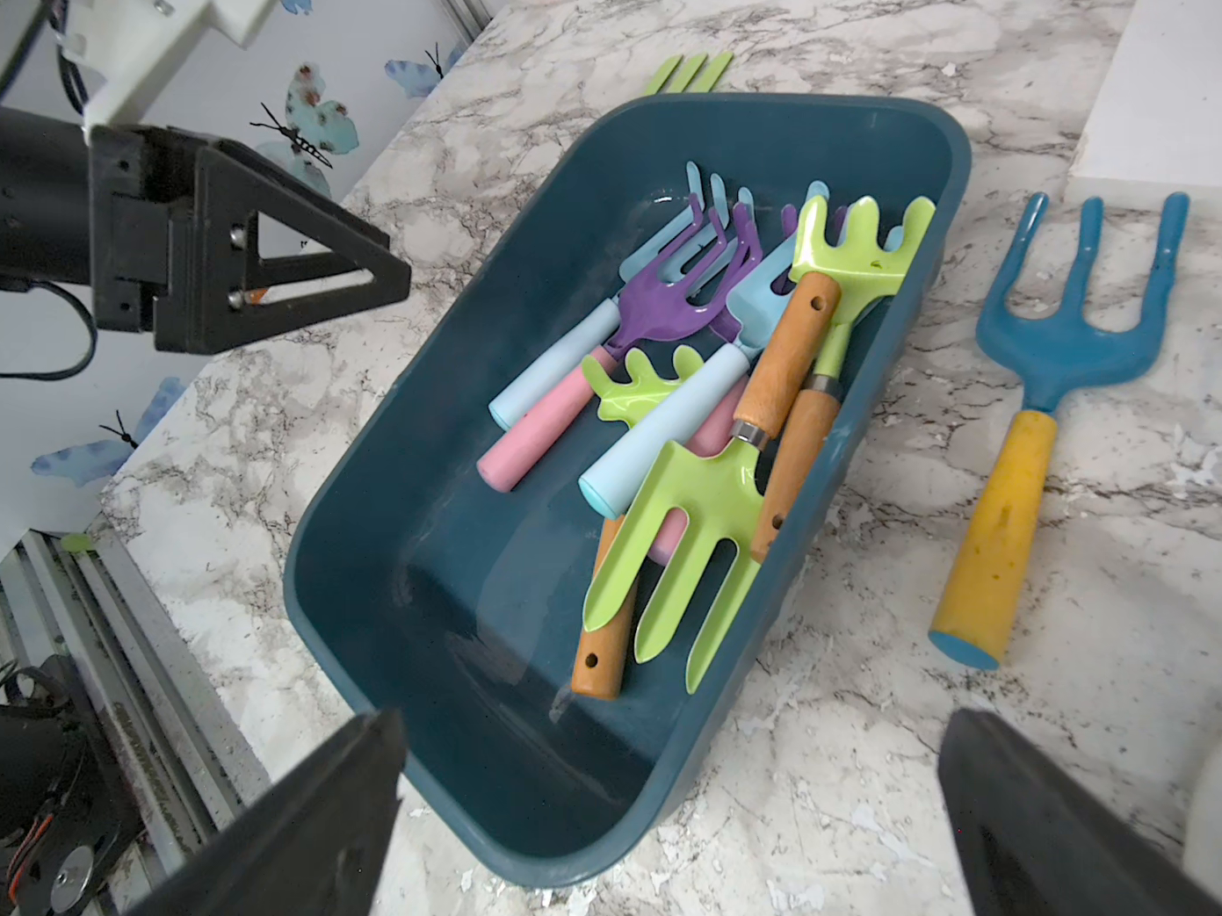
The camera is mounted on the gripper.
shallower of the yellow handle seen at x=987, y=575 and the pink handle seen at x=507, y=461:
yellow handle
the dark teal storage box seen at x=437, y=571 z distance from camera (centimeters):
35.2
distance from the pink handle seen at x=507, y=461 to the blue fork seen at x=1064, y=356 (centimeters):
27.8
